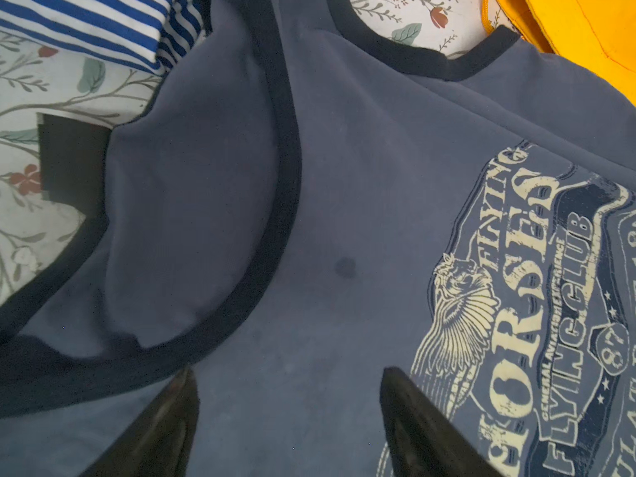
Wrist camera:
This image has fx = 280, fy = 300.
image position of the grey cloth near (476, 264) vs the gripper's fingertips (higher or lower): higher
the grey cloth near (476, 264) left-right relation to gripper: right
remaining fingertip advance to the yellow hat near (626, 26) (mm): 199
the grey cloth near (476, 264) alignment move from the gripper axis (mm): right 126, then down 21
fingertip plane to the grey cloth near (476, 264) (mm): 97
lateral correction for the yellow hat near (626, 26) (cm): right 26.5
